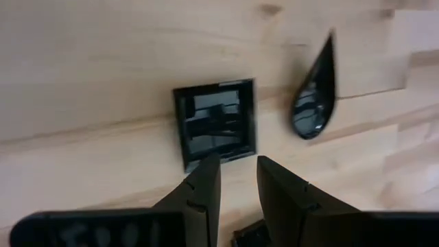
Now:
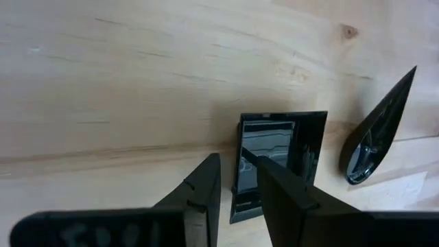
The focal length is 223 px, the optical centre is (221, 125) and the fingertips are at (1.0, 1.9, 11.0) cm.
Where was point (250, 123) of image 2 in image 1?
[186, 95]
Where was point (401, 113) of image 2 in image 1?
[333, 74]
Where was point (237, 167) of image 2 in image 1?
[182, 133]
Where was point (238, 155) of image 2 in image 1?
[180, 124]
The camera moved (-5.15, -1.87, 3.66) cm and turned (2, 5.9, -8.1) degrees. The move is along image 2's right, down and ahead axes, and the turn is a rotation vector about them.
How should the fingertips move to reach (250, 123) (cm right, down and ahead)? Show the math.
In image 1: (186, 95)
Lens distortion: small
Without the rotation = (186, 95) rotated by (-2, -5.9, 8.1) degrees = (166, 96)
Disparity in x = 166 - 250 = -84 px
Pixels from centre = 166 - 221 = -55 px
Depth = (focal length * move right - pixels from centre * move ahead) / disparity = (223 * (-5.15) - (-55) * 3.66) / (-84) = (-1148.45 - (-201.3)) / (-84) = -947.15 / (-84) = 11.3 cm
Right of the camera = (x - centre x) * depth / focal length = (250 - 221) * 11.3 / 223 = 1.5 cm
Down from the camera = (y - centre y) * depth / focal length = (123 - 125) * 11.3 / 223 = -0.1 cm
From the fingertips = (right, down, depth) - fingertips = (1.5, -0.1, 11.3) - (1.0, 1.9, 11.0) = (0.5, -2.0, 0.3) cm
Between the fingers? maybe
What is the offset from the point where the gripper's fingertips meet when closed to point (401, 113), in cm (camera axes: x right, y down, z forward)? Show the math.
In image 1: (333, 74)
Lens distortion: small
Without the rotation = (333, 74) rotated by (-2, -5.9, 8.1) degrees = (310, 98)
Disparity in x = 310 - 401 = -91 px
Pixels from centre = 310 - 221 = 89 px
Depth = (focal length * move right - pixels from centre * move ahead) / disparity = (223 * (-5.15) - 89 * 3.66) / (-91) = (-1148.45 - 325.74) / (-91) = -1474.19 / (-91) = 16.2 cm
Right of the camera ≈ 13.3 cm
Down from the camera ≈ -0.9 cm
From the fingertips = (right, down, depth) - fingertips = (13.3, -0.9, 16.2) - (1.0, 1.9, 11.0) = (12.3, -2.8, 5.2) cm
Between the fingers? no
